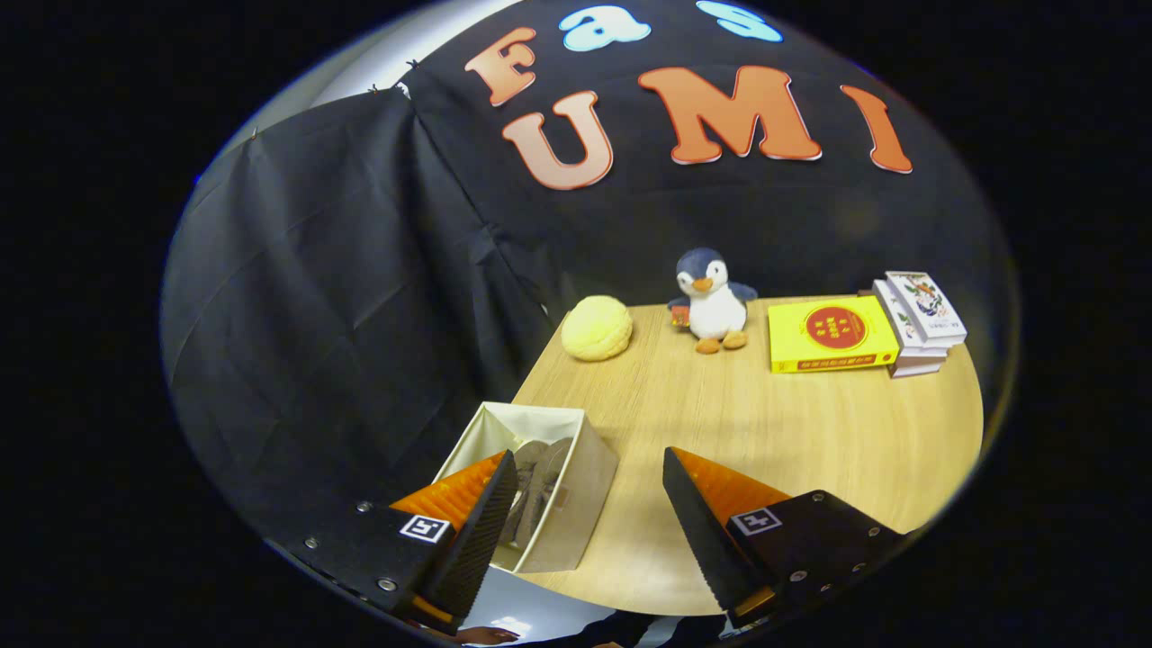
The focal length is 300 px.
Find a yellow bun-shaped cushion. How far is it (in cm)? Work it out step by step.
Position in the image: (597, 328)
Opposite edges: (560, 328), (632, 328)
Size in the image = 632 - 560 = 72 px
Physical size: about 16.2 cm
Depth = focal length * physical size / size in the image = 300 * 16.2 / 72 = 67.5 cm
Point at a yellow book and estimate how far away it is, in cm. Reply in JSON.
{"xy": [833, 335], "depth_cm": 40.8}
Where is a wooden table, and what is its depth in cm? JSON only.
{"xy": [791, 432], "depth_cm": 36.5}
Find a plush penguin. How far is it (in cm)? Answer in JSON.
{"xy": [712, 301], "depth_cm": 54.0}
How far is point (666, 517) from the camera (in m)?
0.346
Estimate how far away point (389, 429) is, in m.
0.674
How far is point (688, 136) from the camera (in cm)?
48.6
